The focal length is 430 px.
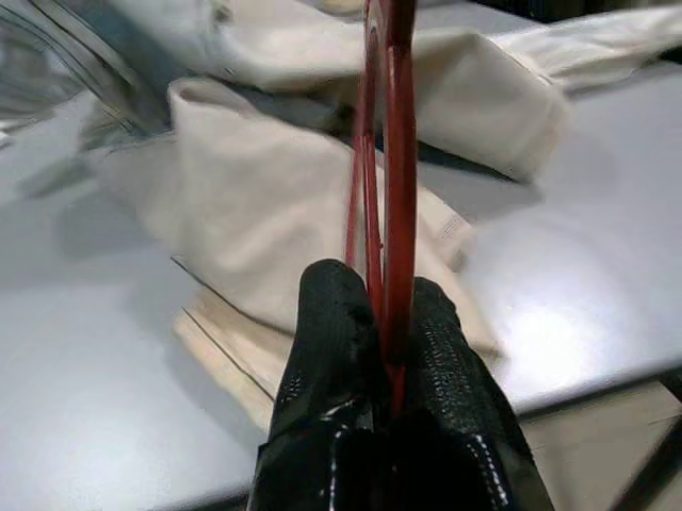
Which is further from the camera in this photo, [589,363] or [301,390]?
[589,363]

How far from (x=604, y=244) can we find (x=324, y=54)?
176 mm

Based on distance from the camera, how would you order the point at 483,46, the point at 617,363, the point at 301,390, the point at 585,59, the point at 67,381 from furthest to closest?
1. the point at 585,59
2. the point at 483,46
3. the point at 67,381
4. the point at 617,363
5. the point at 301,390

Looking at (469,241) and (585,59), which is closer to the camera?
(469,241)

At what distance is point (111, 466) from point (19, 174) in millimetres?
359

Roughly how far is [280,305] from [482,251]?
113mm

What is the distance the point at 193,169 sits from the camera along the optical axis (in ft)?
0.71

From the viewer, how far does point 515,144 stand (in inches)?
10.08

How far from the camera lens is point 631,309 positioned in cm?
19.0

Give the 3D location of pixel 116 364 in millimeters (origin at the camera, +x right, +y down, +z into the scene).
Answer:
(-107, 55, 209)

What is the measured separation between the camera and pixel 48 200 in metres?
0.36

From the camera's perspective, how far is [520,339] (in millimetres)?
187

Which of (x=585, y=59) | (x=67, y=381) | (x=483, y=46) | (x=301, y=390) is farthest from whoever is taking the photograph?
(x=585, y=59)

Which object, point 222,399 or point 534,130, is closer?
point 222,399

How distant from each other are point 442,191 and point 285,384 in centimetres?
23.4

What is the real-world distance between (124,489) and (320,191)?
14.3 centimetres

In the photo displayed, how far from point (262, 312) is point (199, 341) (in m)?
0.04

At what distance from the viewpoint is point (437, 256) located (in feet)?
0.62

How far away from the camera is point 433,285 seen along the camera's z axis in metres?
0.08

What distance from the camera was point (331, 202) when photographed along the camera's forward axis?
200 mm

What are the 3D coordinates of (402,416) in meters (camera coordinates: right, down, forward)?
(0.009, 0.024, 0.062)

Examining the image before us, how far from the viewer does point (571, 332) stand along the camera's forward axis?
0.610ft

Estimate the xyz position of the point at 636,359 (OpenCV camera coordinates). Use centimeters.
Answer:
(11.9, 4.3, 17.2)
